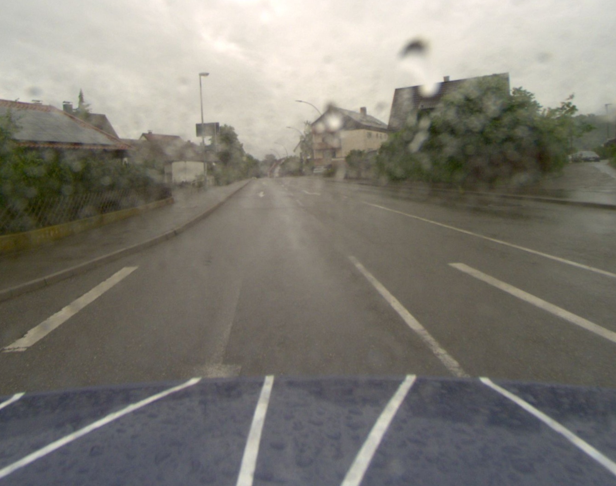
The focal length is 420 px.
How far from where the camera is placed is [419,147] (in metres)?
25.6

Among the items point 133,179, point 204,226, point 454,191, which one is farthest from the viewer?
point 454,191

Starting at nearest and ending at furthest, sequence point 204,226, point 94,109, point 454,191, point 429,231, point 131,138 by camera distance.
point 429,231 < point 204,226 < point 454,191 < point 131,138 < point 94,109

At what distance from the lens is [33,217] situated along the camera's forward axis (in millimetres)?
7803

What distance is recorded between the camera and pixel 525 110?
19962 mm

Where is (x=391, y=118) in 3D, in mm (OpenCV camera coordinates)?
(7893, -12010, 39416)

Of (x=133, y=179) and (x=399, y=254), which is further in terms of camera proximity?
(x=133, y=179)

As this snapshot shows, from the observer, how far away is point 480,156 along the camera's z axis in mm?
21796

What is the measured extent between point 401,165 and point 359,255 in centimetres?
2213

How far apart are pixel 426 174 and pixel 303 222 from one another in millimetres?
15510

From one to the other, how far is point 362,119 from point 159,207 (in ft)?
195

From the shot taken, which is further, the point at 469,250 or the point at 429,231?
the point at 429,231

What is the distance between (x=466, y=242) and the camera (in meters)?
8.81

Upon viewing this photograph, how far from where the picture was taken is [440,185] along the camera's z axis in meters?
24.0

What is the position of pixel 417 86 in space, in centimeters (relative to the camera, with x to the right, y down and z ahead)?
(1081, -1558, 4063)

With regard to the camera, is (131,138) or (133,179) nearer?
(133,179)

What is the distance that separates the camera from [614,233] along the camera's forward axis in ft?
30.7

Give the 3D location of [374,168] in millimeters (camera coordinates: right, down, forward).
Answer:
(5257, -6101, 33796)

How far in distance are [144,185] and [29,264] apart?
24.0 feet

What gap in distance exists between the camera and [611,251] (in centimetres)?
791

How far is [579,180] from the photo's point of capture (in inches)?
801

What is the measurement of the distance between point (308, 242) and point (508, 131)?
50.2 ft

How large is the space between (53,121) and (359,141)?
178ft
